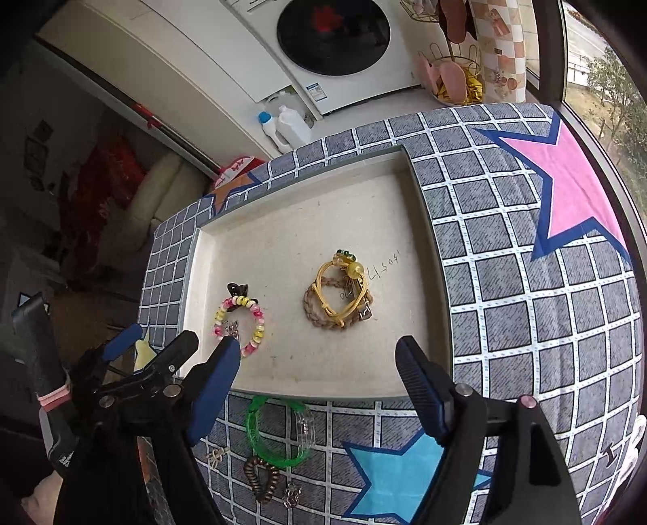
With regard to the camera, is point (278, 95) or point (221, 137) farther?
point (278, 95)

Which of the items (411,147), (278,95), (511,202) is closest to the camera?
(511,202)

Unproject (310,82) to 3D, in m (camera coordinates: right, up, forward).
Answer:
(-0.029, 0.972, 0.975)

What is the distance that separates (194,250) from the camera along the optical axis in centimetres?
31.8

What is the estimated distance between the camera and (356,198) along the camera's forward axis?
244 mm

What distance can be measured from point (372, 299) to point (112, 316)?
1.717 meters

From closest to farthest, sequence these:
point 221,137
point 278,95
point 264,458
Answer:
point 264,458 < point 221,137 < point 278,95

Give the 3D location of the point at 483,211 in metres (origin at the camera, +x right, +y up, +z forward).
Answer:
(0.147, 0.057, 0.178)

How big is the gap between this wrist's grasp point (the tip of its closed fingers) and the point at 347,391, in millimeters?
89

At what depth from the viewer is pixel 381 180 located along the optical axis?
0.777 ft

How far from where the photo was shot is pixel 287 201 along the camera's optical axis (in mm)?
281

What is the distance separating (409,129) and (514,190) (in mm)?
141

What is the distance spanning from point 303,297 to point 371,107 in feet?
4.162

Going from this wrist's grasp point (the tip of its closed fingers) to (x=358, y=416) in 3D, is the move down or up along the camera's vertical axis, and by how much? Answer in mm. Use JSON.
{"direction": "down", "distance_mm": 80}

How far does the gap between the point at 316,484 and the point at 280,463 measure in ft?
0.134

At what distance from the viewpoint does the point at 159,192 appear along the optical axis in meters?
0.977

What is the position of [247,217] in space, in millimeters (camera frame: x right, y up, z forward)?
(-89, 76, 307)

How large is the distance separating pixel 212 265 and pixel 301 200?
159 mm

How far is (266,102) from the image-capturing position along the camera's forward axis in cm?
111.9

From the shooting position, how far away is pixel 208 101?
77.6cm

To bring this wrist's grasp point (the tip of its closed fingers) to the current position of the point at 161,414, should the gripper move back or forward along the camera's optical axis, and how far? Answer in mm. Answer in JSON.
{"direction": "back", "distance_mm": 70}

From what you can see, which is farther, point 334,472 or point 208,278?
point 208,278

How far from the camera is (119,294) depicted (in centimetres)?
135.2

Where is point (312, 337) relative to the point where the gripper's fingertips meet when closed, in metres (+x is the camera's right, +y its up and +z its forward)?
(-0.005, -0.019, 0.091)

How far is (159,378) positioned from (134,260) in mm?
1480

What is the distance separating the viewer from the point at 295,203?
0.284 metres

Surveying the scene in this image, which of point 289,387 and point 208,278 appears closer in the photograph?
point 289,387
